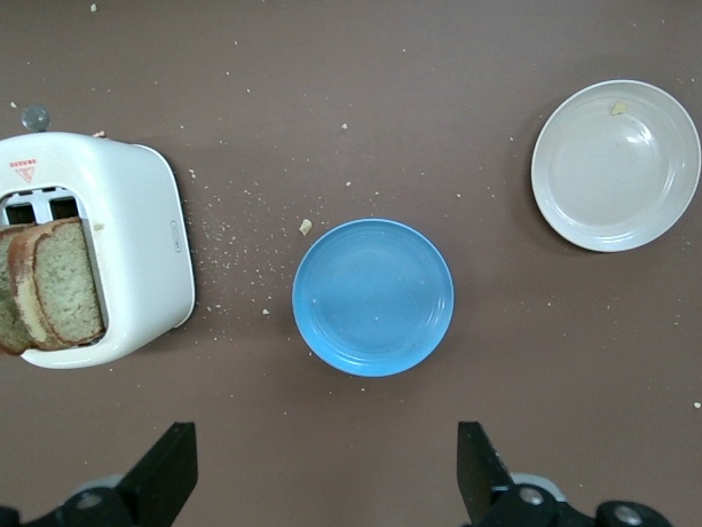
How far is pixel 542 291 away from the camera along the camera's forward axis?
56.2 cm

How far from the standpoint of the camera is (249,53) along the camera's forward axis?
533 mm

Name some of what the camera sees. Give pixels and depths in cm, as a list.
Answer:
- white toaster (136, 246): 43.5 cm
- beige plate (614, 165): 52.9 cm
- blue plate (373, 297): 56.5 cm

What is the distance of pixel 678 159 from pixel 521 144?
0.604 ft

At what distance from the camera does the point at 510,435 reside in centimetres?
59.2

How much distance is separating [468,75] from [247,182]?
0.299 meters

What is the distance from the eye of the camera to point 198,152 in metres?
0.551

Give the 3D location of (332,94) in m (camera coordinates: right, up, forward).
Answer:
(-0.022, 0.205, 0.537)

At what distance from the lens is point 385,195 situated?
55.2 centimetres

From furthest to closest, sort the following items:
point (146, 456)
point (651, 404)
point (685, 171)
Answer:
point (651, 404), point (685, 171), point (146, 456)

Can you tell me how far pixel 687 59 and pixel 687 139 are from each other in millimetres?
97

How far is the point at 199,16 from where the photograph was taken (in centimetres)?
52.8

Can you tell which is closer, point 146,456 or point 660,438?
point 146,456

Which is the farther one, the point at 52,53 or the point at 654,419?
the point at 654,419

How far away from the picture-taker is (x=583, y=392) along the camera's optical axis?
0.580m

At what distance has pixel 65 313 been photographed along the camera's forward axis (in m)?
0.375

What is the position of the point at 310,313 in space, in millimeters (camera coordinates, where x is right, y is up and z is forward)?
(-51, -63, 567)

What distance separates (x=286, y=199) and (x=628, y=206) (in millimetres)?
419
